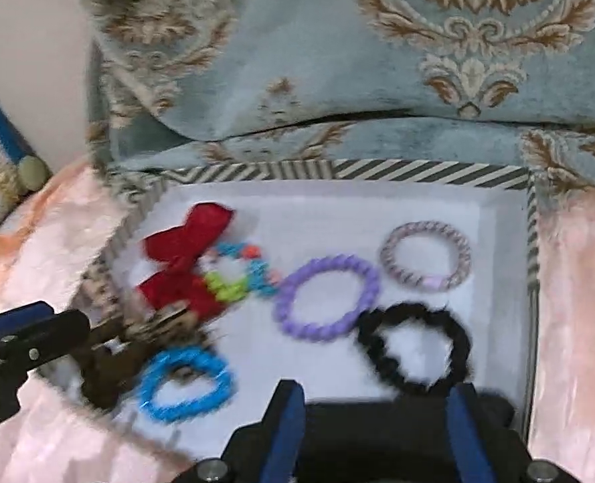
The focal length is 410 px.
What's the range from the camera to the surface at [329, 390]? approx. 216 millimetres
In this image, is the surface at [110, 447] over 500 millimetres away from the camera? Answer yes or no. no
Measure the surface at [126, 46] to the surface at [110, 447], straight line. approx. 362 millimetres
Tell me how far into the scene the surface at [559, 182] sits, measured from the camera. approx. 247 millimetres
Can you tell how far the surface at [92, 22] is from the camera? approx. 342 millimetres
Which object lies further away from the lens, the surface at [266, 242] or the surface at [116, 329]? the surface at [266, 242]
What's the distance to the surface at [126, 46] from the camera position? approx. 364 millimetres
